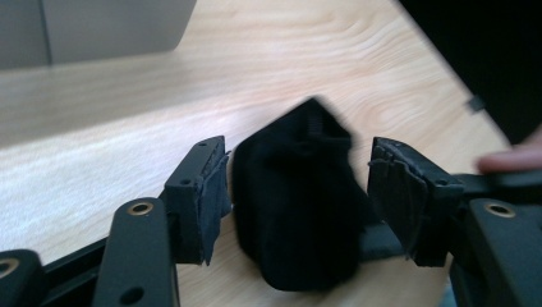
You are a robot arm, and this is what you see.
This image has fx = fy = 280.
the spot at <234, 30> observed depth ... 0.209 meters
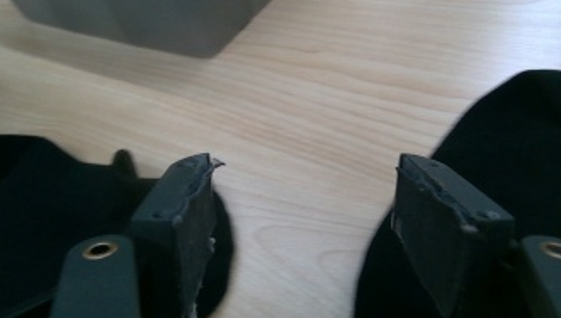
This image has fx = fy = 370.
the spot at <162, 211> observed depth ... 0.071 meters
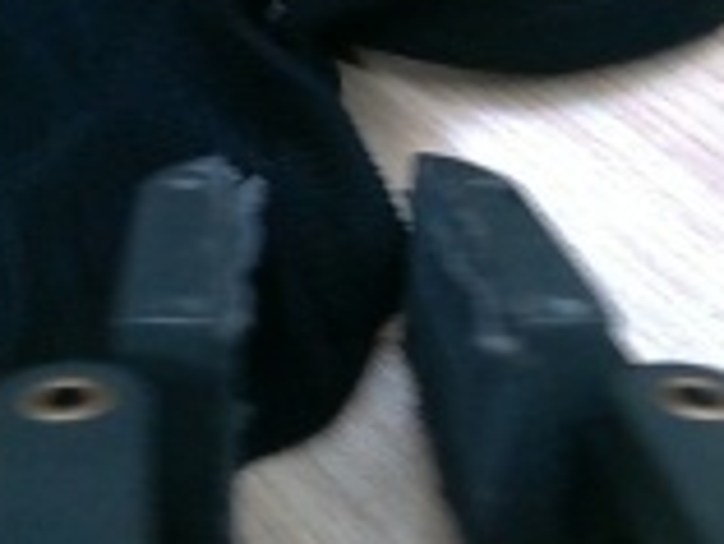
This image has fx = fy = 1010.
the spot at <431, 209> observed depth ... 0.090 meters
